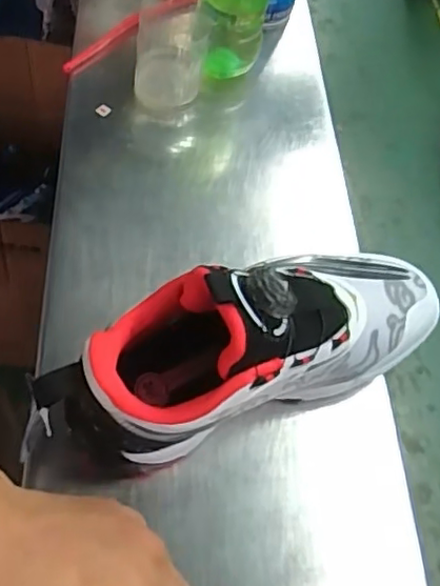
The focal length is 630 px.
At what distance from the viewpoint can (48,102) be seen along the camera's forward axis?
0.963 m

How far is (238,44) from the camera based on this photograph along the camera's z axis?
529mm

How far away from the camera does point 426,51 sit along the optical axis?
662mm

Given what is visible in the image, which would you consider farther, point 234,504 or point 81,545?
point 234,504

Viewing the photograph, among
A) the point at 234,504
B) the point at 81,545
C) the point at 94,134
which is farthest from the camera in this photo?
the point at 94,134

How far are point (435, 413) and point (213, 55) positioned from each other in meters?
0.335

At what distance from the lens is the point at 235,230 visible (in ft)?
1.559

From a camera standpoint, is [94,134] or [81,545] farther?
[94,134]

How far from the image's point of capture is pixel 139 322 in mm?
348

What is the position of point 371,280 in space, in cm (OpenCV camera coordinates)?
(9.3, -1.2, 41.8)

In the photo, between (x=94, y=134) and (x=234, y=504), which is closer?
(x=234, y=504)

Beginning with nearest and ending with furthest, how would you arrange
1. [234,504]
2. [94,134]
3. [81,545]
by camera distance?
1. [81,545]
2. [234,504]
3. [94,134]

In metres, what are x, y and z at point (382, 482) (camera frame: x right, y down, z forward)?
(0.101, 0.118, 0.444)

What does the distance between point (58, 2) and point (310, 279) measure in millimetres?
801

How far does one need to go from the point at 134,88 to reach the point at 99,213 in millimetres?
127

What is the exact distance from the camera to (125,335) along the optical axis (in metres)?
0.339

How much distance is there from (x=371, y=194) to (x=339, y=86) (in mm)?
133

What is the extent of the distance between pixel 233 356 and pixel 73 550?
111 mm

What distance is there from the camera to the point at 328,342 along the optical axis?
0.375 m

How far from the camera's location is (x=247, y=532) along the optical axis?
0.397 m

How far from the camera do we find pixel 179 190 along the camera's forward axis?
490mm

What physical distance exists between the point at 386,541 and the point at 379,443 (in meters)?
0.058

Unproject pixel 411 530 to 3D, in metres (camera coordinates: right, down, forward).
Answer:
(0.116, 0.145, 0.441)
